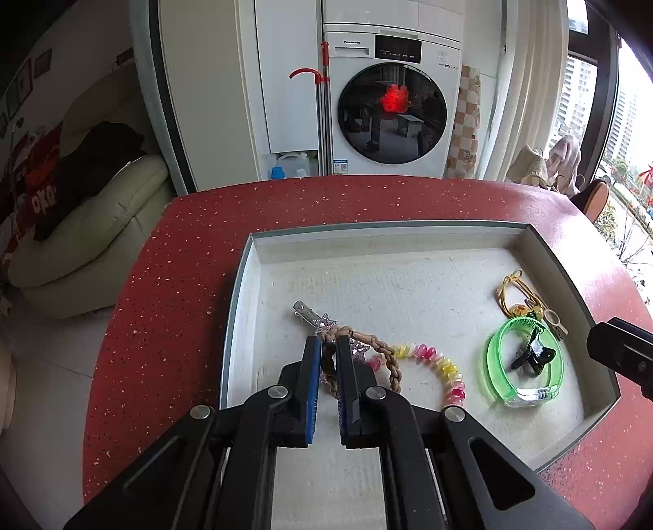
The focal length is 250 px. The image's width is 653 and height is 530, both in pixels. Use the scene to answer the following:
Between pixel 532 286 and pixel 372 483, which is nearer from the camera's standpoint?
pixel 372 483

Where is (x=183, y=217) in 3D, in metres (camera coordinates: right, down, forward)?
(-0.196, -0.084, 0.293)

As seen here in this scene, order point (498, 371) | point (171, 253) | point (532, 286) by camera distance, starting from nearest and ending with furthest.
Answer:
point (498, 371) < point (532, 286) < point (171, 253)

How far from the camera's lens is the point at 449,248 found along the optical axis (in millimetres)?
226

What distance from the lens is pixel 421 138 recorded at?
0.98 meters

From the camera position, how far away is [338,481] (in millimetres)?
110

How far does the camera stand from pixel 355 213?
27.5 centimetres

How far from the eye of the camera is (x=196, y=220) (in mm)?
284

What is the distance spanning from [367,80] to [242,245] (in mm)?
958

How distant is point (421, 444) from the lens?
0.05 meters

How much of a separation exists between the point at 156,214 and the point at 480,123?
62.30 inches

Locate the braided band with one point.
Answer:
[394,371]

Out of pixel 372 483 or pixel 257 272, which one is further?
pixel 257 272

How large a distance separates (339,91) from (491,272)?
3.182 feet

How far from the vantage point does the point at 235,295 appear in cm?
16.1

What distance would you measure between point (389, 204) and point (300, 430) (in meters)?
0.27

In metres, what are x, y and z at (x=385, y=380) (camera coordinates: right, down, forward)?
(0.036, 0.065, 0.151)

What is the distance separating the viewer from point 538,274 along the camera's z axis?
0.649ft
